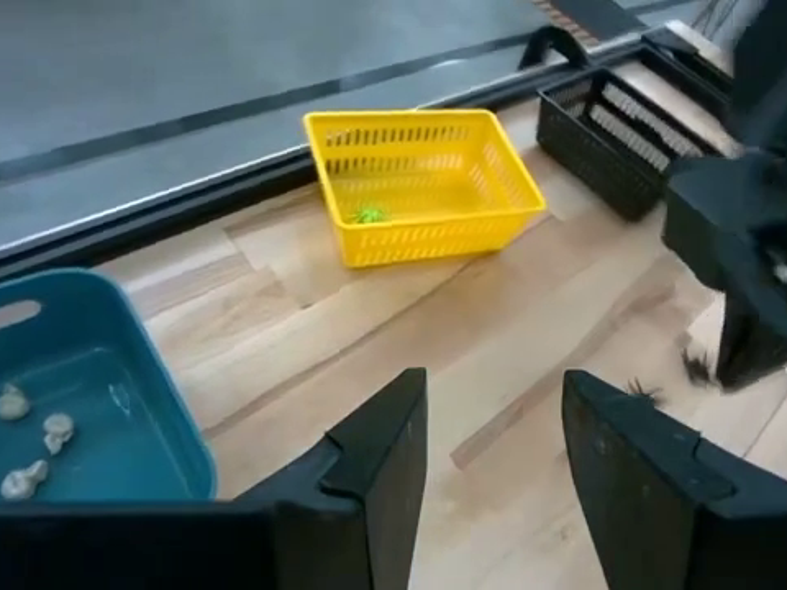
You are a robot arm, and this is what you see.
Q: in the gripper's own frame, how should the end effector translate to align with the teal bin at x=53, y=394?

Left 8.7 inches; down 3.4 inches.

Which way to the yellow basket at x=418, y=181 from the tool tip, left or right?

Left.

How far away along the pointing direction is the teal bin from the gripper fingertips?

About 5.8 inches.

